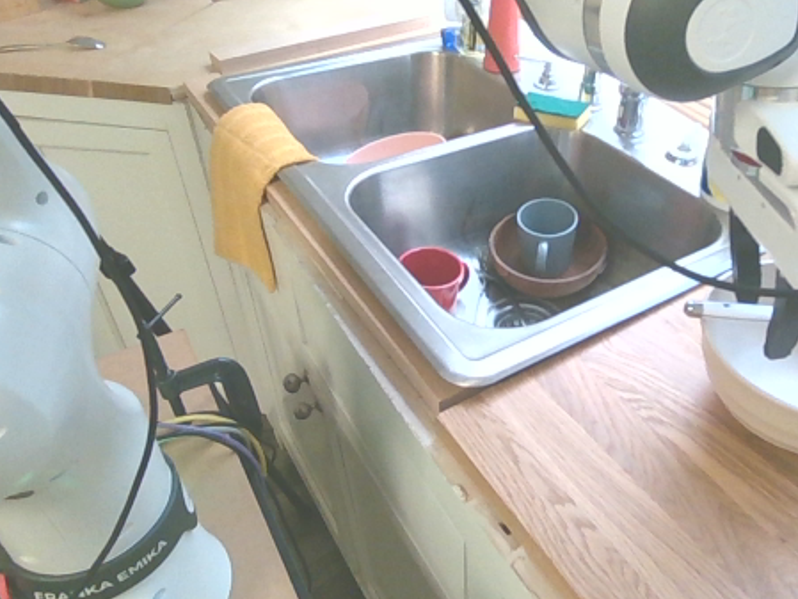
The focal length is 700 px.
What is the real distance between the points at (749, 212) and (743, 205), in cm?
1.1
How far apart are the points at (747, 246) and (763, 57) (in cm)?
22.8
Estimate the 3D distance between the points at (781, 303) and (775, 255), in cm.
4.3
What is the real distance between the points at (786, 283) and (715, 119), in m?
0.122
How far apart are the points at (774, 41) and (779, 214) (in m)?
0.124
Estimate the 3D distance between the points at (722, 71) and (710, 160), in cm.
22.1
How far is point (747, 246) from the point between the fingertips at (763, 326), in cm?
6.6
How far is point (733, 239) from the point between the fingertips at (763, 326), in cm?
7.5
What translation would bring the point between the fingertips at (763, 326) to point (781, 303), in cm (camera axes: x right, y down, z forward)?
-1.7, -2.4, -7.6
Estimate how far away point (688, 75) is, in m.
0.371
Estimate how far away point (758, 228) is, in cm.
49.5
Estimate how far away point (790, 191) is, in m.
0.413
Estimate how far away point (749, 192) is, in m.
0.503
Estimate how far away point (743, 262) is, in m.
0.580
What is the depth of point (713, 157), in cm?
57.4
